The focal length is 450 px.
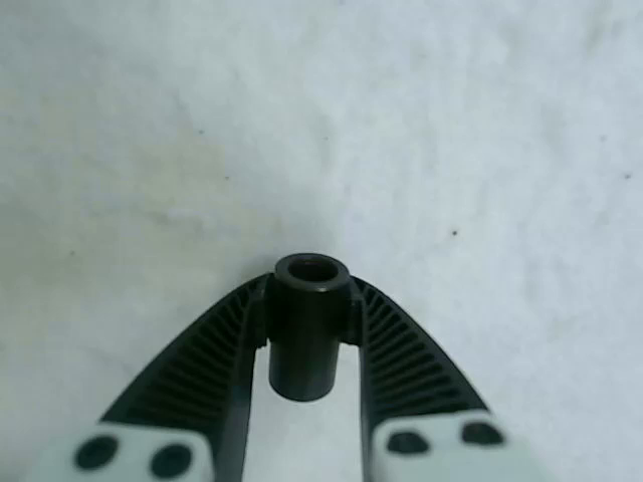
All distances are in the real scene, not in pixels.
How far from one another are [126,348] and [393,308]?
0.284 ft

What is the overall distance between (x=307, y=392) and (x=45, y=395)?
0.286 ft

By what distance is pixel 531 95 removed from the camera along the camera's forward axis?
131mm

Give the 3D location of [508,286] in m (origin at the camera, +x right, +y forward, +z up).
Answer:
(0.058, 0.146, -0.014)

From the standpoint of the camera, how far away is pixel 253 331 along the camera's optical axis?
116mm

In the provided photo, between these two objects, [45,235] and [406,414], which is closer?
[406,414]

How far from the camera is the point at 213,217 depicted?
134 mm

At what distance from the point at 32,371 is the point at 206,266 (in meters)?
0.066

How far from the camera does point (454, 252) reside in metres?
0.142

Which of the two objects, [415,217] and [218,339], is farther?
[415,217]

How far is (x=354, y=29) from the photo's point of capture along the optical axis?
4.88 inches

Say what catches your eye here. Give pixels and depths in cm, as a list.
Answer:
- white tabletop (151, 121): 12.6 cm
- black sleeve (306, 337): 11.9 cm

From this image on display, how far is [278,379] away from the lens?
5.03 inches

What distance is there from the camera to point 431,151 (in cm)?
13.3

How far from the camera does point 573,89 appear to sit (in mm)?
132

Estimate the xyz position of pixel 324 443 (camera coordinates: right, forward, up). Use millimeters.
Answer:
(-2, 158, -70)

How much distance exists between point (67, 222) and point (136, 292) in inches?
1.10
